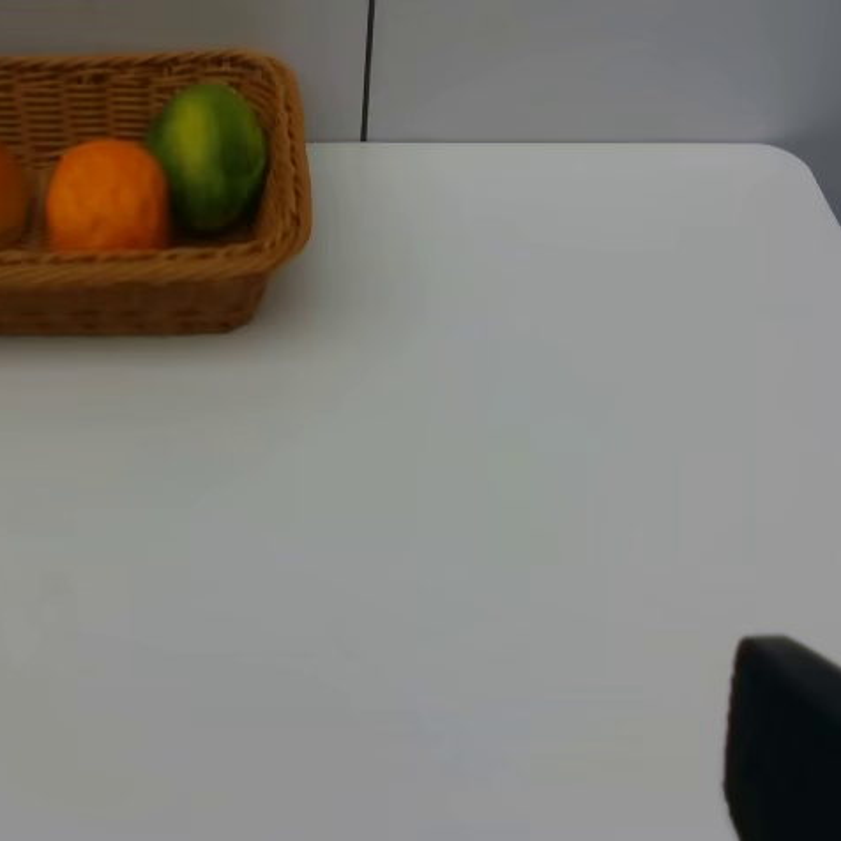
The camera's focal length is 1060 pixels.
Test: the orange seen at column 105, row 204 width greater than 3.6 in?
No.
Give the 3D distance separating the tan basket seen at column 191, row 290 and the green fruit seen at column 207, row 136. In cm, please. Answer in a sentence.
Measured in 3D, the distance from the tan basket seen at column 191, row 290 to the green fruit seen at column 207, row 136 is 9.0 cm.
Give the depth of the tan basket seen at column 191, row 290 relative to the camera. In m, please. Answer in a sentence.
The range from the camera to the tan basket seen at column 191, row 290 is 0.500 m.
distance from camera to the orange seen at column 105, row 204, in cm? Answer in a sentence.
Measured from the camera, the orange seen at column 105, row 204 is 49.3 cm away.
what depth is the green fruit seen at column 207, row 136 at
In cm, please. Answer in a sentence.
The camera sees the green fruit seen at column 207, row 136 at a depth of 53.7 cm.
